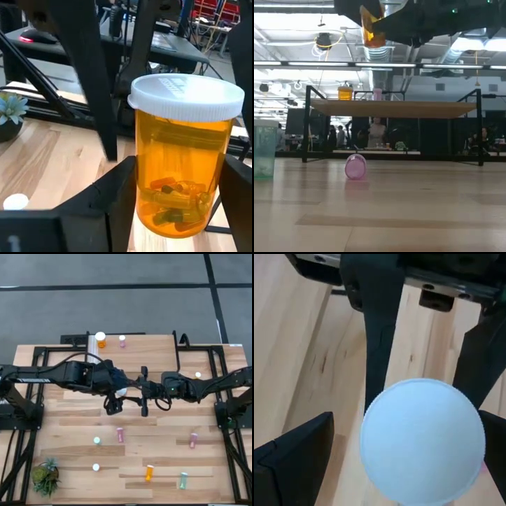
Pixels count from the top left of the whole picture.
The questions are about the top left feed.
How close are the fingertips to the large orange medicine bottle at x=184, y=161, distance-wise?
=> about 2.3 centimetres
